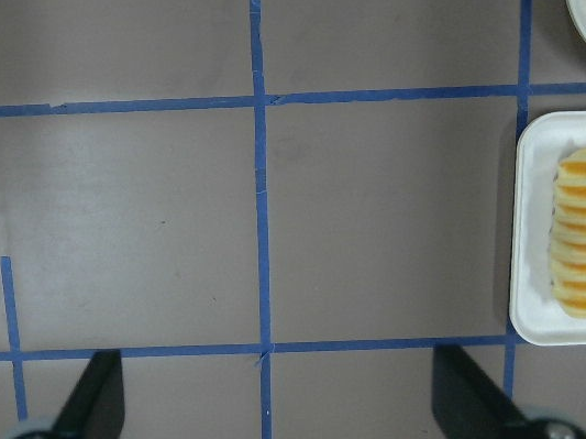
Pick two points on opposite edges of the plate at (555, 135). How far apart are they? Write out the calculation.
Actual size ≈ 22.2 cm
Opposite edges: (548, 114), (548, 344)
Apparent size = 344 − 114 = 230 px
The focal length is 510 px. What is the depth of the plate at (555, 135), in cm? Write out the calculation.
Distance = focal length × actual size ÷ apparent size = 510 × 22.2 ÷ 230 = 49.2 cm
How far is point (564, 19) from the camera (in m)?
0.453
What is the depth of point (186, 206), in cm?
48.1
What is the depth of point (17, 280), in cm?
49.3
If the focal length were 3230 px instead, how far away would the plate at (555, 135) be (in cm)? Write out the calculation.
Distance = focal length × actual size ÷ apparent size = 3230 × 22.2 ÷ 230 = 311.8 cm
